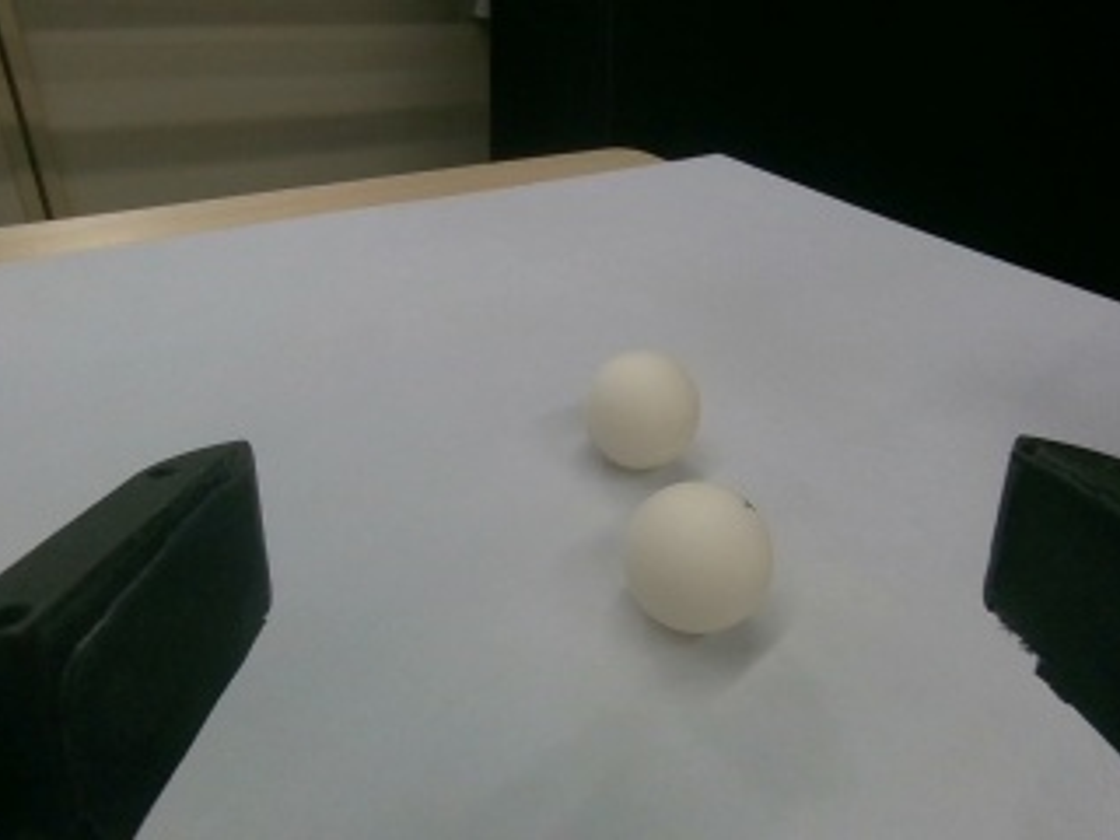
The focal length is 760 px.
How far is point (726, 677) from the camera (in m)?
0.19
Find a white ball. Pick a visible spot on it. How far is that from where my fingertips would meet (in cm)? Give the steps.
Where the fingertips would meet: at (618, 463), depth ≈ 11.2 cm
White ball: at (694, 533), depth ≈ 18.7 cm
Ahead = object depth - fingertip depth = 18.7 - 11.2 = 7.5 cm
Right of the fingertips ≈ 2.6 cm
Down from the fingertips ≈ 2.2 cm
Straight-line distance = √(ahead² + right² + down²) = √(7.5² + 2.6² + 2.2²) = 8.2 cm
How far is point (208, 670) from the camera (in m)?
0.07
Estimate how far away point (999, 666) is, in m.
0.21
